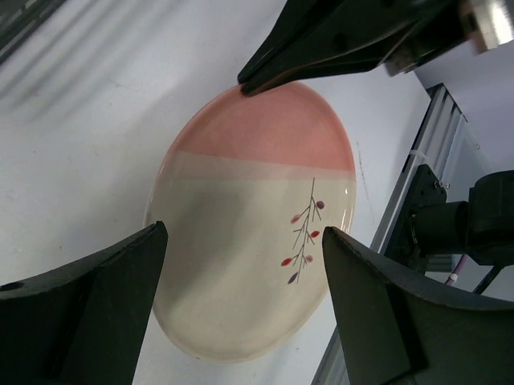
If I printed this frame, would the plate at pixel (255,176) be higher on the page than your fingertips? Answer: yes
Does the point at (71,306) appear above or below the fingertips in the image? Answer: below
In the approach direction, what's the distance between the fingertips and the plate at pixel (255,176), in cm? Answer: 7.1 centimeters
